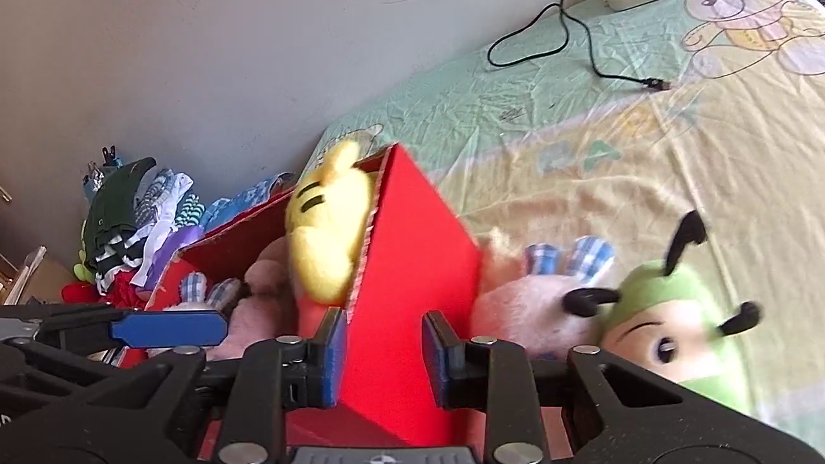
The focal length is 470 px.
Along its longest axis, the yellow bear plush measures 0.093 m.
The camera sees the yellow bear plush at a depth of 0.272 m.
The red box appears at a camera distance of 0.300 m.
